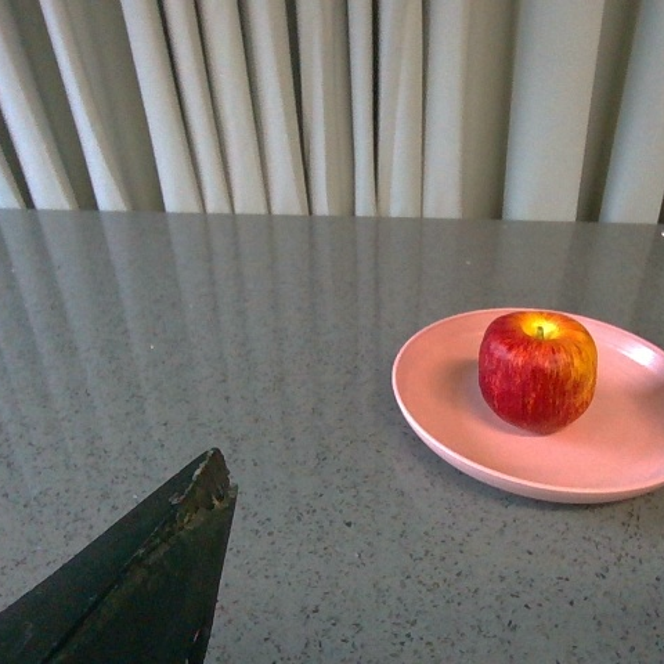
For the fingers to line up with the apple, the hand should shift 6.6cm to the right.
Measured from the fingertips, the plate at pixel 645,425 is 28.4cm away.
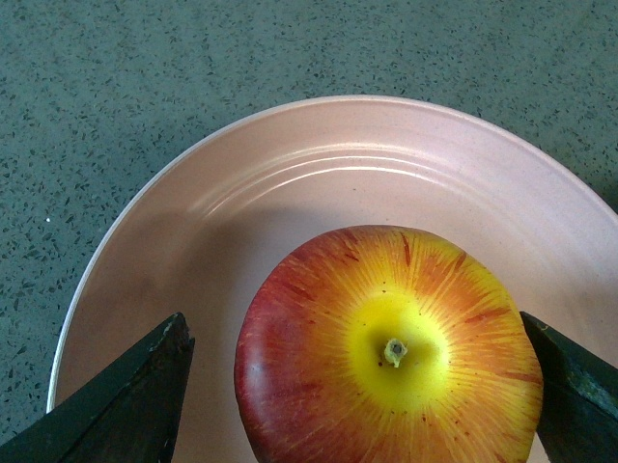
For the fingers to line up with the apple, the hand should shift 0.6cm to the right.
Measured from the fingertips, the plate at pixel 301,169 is 7.5cm away.
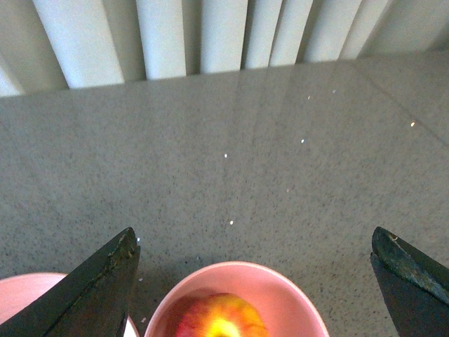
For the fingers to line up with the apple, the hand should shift 1.2cm to the left.
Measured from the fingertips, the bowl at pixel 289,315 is 15.3cm away.
